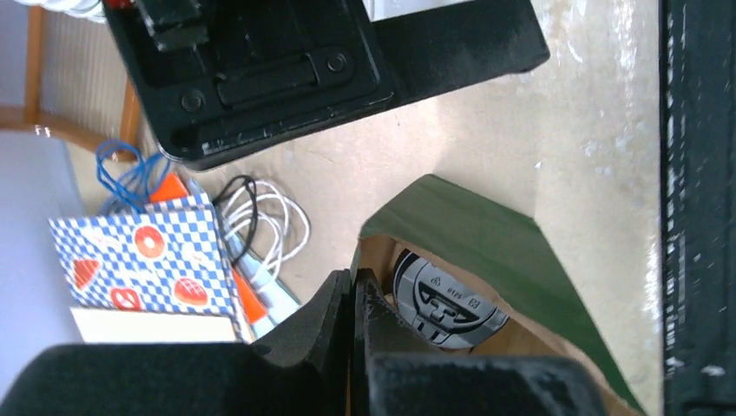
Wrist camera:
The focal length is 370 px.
[INFO] point (250,68) observed depth: 0.07 meters
[INFO] larger camera distance point (339,117) or point (225,249): Point (225,249)
[INFO] point (636,101) camera range: 0.32 meters
[INFO] depth reading for point (300,292): 0.45 meters
